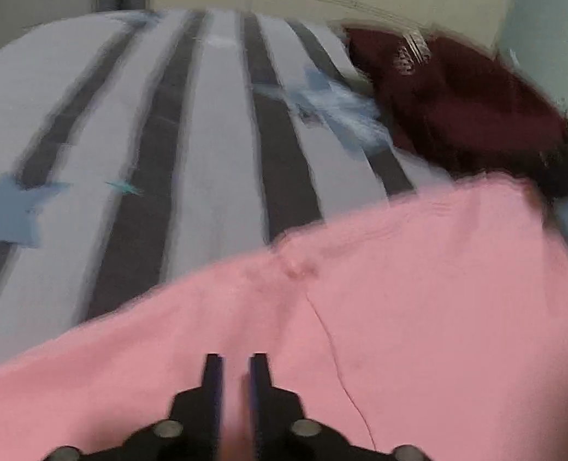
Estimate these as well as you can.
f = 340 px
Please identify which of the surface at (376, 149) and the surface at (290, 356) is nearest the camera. the surface at (290, 356)
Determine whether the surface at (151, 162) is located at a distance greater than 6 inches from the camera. yes
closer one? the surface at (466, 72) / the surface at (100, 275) the surface at (100, 275)
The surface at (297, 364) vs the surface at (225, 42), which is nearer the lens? the surface at (297, 364)
